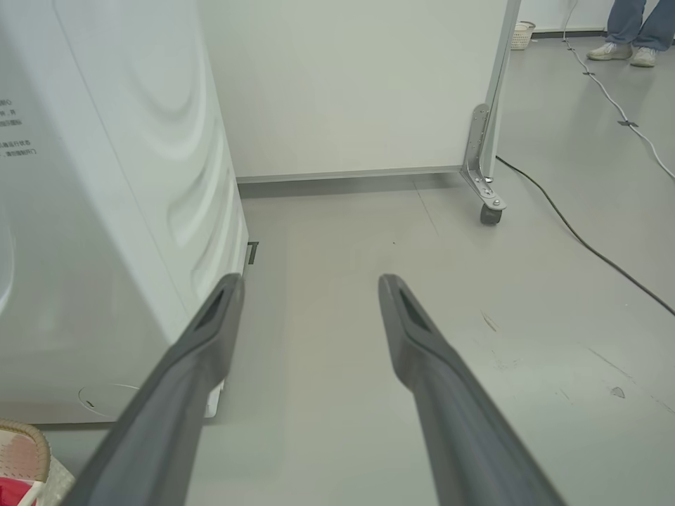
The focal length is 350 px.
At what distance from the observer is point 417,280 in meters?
0.752

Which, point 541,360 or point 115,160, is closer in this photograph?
point 115,160

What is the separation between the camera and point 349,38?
0.756 metres

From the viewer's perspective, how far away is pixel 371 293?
2.384ft

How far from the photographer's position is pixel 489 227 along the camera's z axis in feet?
2.945

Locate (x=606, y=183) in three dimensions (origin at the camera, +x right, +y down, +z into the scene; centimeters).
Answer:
(74.4, -19.0, 105.2)

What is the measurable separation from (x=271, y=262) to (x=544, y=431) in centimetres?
59.8

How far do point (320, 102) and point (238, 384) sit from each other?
0.640 meters

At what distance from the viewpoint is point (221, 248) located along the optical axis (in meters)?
0.592

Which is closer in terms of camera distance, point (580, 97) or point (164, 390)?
point (164, 390)

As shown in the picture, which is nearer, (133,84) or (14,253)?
(14,253)

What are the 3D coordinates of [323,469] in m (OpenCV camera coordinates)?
(-0.019, 0.298, 0.454)

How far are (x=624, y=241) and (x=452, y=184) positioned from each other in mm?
427

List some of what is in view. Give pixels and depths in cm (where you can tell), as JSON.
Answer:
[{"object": "scuffed grey floor", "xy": [339, 336], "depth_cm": 63.7}, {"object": "black caster", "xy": [489, 213], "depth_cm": 85.6}, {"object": "small pale bin", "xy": [522, 34]}, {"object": "black cable", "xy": [628, 275]}, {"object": "white partition panel", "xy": [354, 83], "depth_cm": 81.1}, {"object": "white cable", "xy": [666, 169]}]

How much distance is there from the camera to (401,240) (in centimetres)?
86.9

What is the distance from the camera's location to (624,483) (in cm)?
44.0

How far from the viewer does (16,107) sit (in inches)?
7.90

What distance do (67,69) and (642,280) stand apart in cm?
95.4
